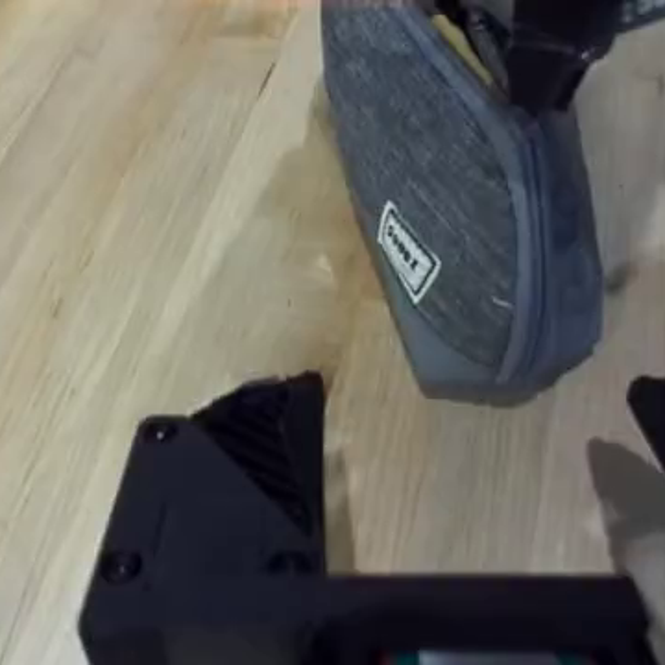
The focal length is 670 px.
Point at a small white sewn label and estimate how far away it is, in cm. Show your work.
Pixel: (407, 250)
Edges: (383, 207), (430, 289)
Span in the image = sqrt((430 - 383)**2 + (289 - 207)**2) = 95 px
True span ~ 3.5 cm
Distance = focal length * true span / span in the image = 670 * 3.5 / 95 = 24.7 cm
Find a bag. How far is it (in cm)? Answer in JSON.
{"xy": [451, 204], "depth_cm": 22.8}
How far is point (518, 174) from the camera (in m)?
0.204
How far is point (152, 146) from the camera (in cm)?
37.7
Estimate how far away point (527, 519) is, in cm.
25.4
